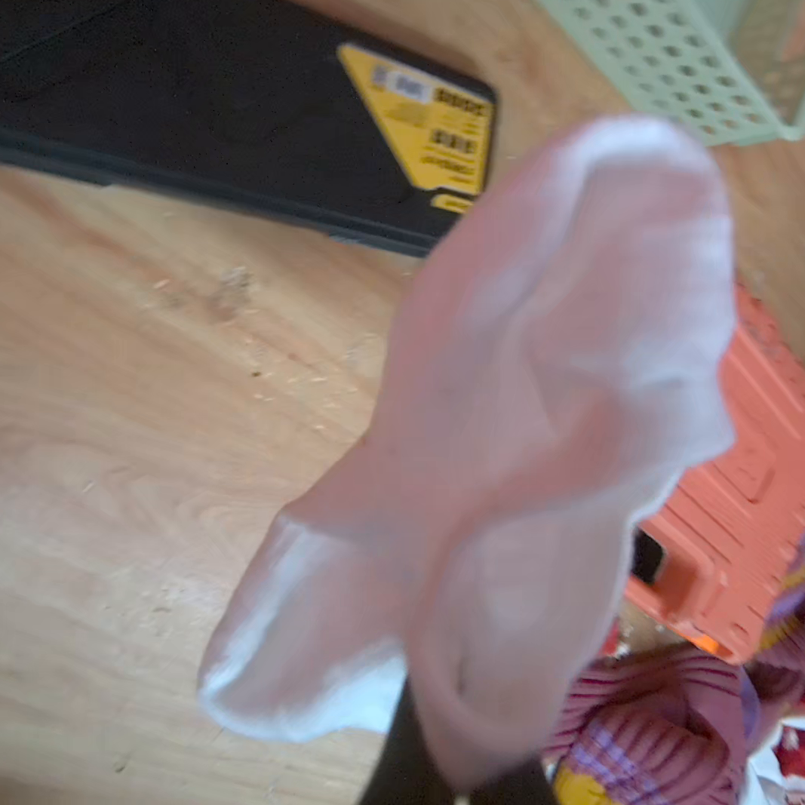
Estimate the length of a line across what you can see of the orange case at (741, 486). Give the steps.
Real size ≈ 18.5 cm
Endpoints: (681, 635), (794, 357)
Size in pixels = √((794 − 681)² + (635 − 357)²) = 300 px
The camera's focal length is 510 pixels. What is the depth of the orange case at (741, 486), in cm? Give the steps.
Distance from the camera = focal length × real size ÷ size in pixels = 510 × 18.5 ÷ 300 = 31.4 cm
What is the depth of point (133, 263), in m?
0.223
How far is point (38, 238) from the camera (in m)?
0.208
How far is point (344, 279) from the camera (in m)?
0.264
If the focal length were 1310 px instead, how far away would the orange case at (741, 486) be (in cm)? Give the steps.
Distance from the camera = focal length × real size ÷ size in pixels = 1310 × 18.5 ÷ 300 = 80.8 cm
